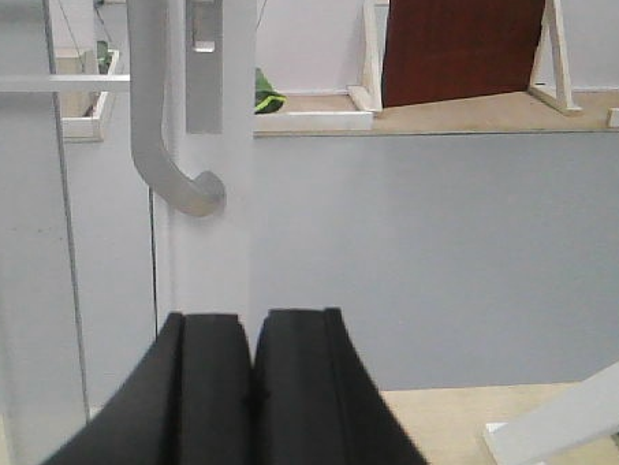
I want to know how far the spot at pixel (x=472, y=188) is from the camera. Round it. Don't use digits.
Two hundred forty-four centimetres
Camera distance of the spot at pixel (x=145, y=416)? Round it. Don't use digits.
Nine centimetres
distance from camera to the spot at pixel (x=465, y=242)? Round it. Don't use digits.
Two hundred nine centimetres
